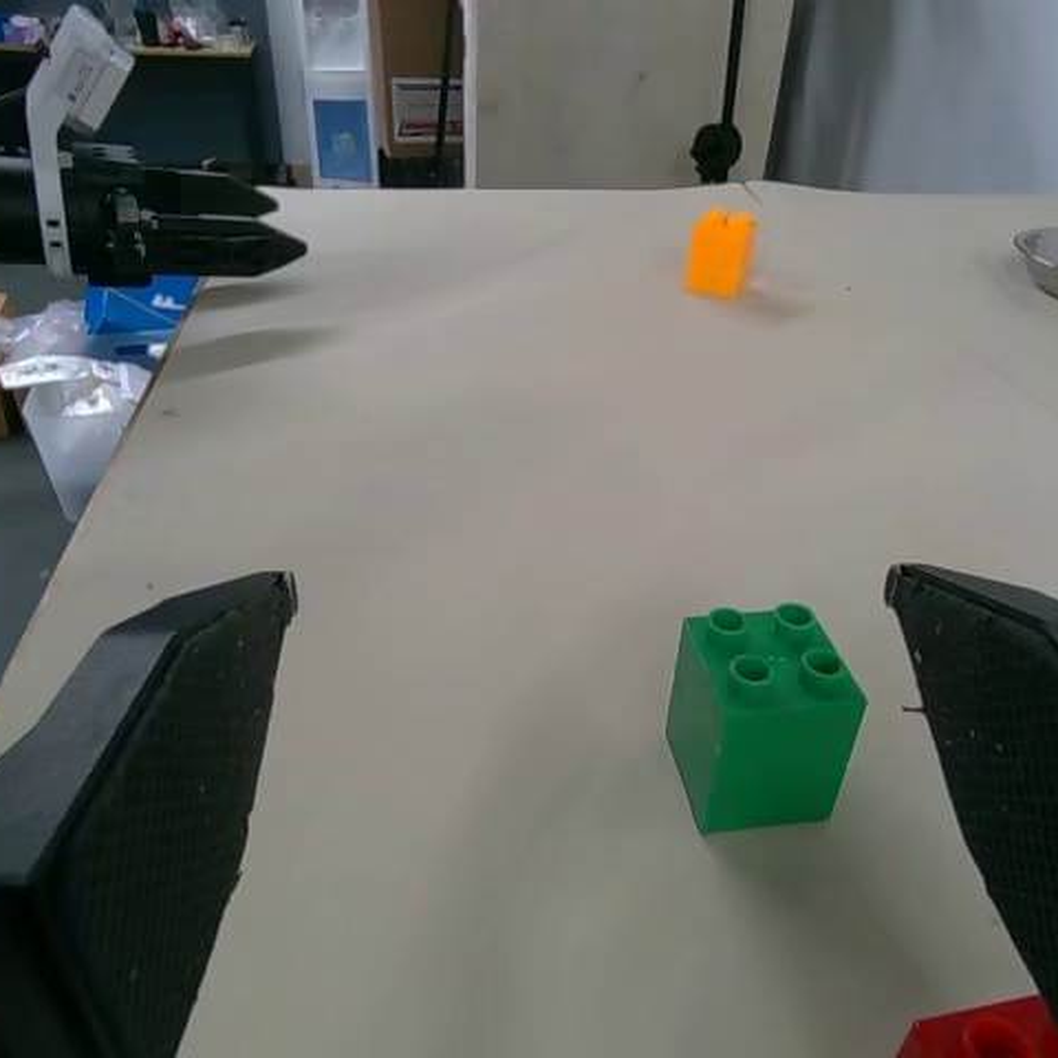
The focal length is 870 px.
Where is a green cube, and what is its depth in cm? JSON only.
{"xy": [763, 717], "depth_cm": 17.8}
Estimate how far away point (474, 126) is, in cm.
120.1
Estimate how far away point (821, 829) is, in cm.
19.9
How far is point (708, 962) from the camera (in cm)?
17.2
